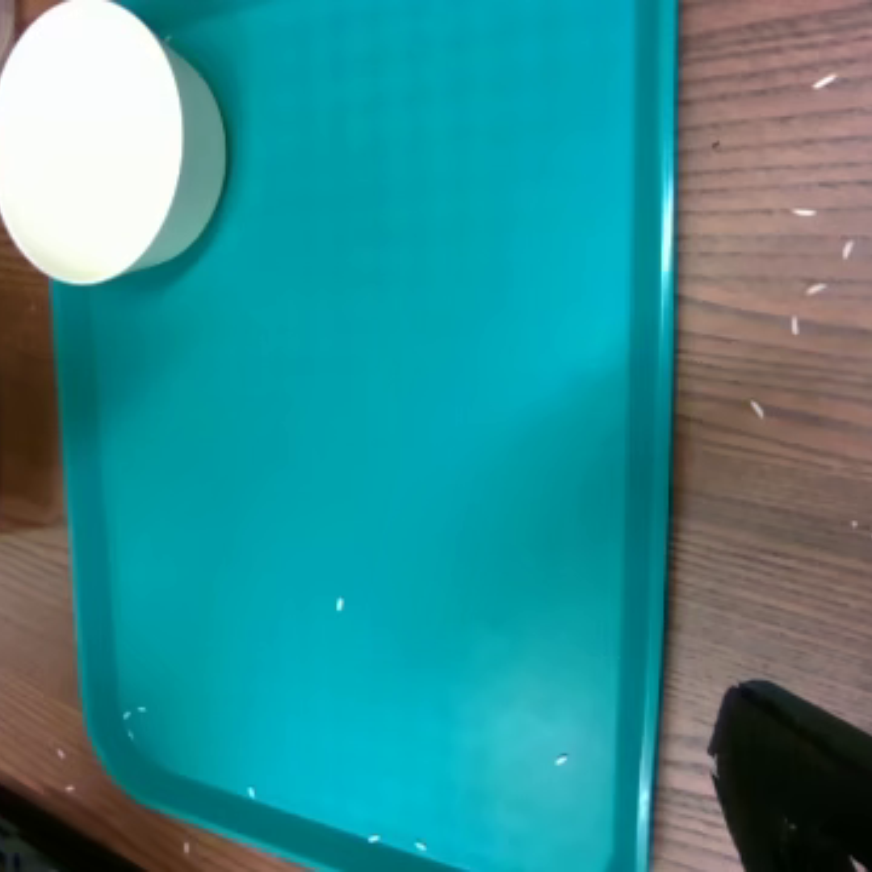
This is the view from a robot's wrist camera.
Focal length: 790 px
from the fingertips, is the small white bowl near (102, 129) under 13 cm away
True or false? false
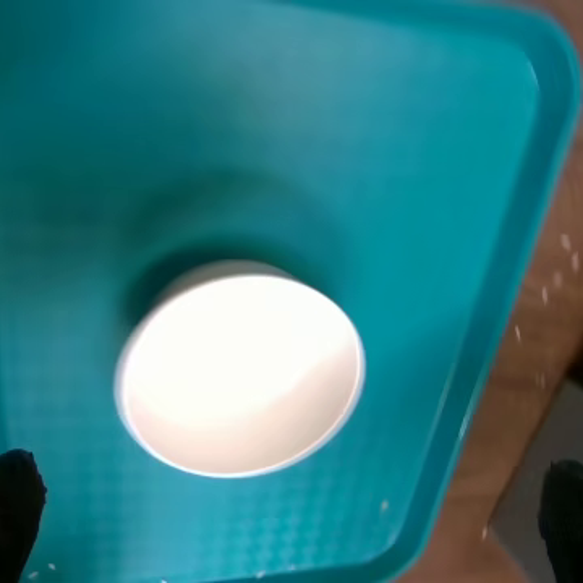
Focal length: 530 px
from the fingertips, is the white cup near (238, 371) under 30 cm away
True or false? true
